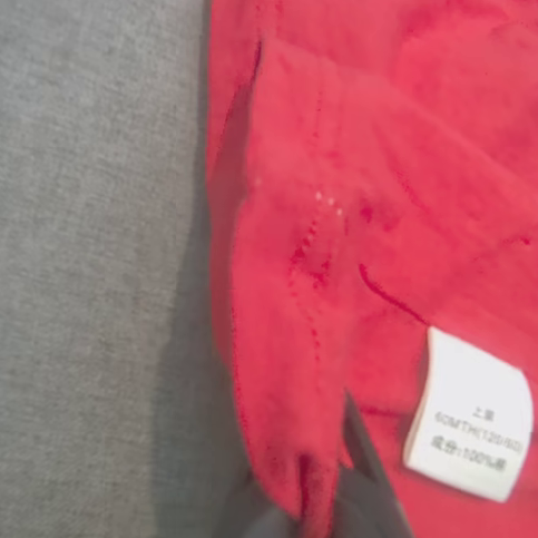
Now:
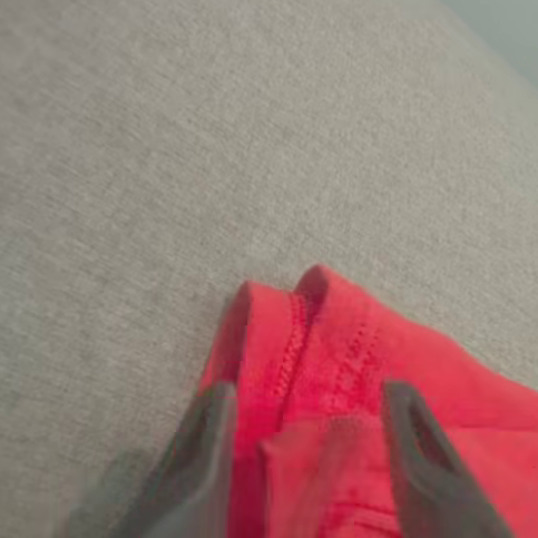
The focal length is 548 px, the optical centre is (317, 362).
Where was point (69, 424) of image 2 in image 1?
out of view
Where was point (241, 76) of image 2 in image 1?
out of view
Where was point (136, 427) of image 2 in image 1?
[65, 184]
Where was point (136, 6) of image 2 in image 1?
out of view
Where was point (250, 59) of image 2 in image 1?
out of view
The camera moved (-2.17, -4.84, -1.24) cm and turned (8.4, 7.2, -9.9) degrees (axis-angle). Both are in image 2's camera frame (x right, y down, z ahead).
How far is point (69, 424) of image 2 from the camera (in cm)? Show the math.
Same point in image 1: out of view, so can't triangulate
Depth ≈ 12.4 cm
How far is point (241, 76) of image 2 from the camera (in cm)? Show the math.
Same point in image 1: out of view, so can't triangulate
Depth ≈ 18.9 cm
